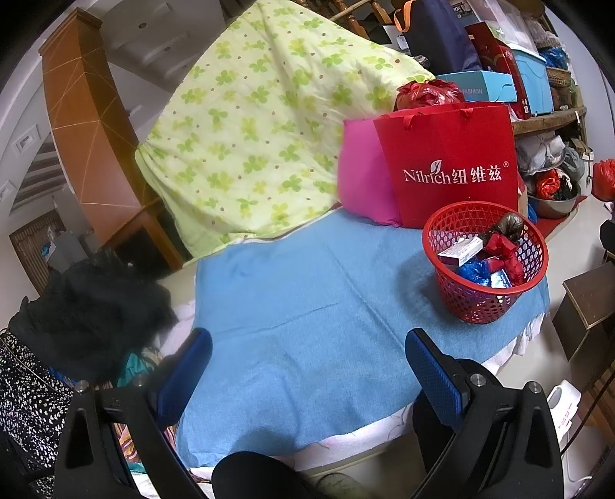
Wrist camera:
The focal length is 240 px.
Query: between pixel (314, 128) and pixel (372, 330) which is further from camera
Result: pixel (314, 128)
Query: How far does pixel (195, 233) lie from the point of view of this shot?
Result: ~1231 millimeters
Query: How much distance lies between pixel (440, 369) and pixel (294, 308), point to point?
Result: ~527 millimeters
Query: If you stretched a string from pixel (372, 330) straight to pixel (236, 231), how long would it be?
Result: ~907 millimeters
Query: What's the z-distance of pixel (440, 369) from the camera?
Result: ~75 millimeters
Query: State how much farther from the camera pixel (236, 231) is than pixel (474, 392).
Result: ~1086 millimeters
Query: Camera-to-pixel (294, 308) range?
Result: ~590 millimeters
